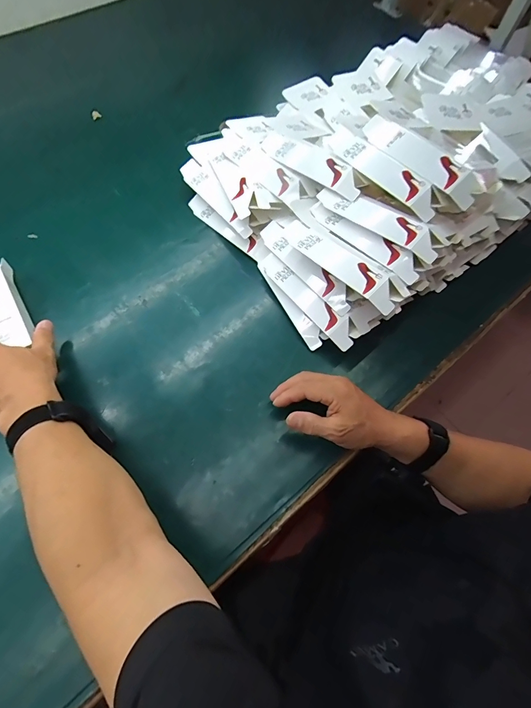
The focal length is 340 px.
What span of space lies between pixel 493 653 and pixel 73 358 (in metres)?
0.53

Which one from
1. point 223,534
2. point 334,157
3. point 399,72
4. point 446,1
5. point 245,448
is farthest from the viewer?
point 446,1

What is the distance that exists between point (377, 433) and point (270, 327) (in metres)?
0.22

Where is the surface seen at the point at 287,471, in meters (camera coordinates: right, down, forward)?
(0.027, 0.148, 0.425)

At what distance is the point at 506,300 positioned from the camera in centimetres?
96.6

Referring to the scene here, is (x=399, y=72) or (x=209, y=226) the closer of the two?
(x=209, y=226)

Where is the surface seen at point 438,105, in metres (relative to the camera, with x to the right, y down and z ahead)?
(0.280, -0.403, 0.544)

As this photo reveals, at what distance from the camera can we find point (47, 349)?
43.3 centimetres

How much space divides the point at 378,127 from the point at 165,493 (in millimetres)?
570

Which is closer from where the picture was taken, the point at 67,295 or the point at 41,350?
the point at 41,350

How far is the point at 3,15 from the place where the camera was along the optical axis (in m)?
0.80

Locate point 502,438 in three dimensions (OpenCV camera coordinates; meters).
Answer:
(1.214, 0.432, 1.719)

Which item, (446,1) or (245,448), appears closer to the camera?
(245,448)

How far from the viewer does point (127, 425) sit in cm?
43.5

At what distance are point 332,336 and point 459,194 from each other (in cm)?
24.1

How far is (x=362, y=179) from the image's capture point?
1.560ft

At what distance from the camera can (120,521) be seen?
289 mm

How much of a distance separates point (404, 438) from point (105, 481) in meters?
0.32

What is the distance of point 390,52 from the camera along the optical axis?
658mm

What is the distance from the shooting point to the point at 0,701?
32.8 centimetres

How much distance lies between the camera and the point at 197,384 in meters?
0.46

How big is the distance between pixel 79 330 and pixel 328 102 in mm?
553

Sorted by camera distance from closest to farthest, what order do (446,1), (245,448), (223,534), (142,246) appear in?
(223,534) < (245,448) < (142,246) < (446,1)
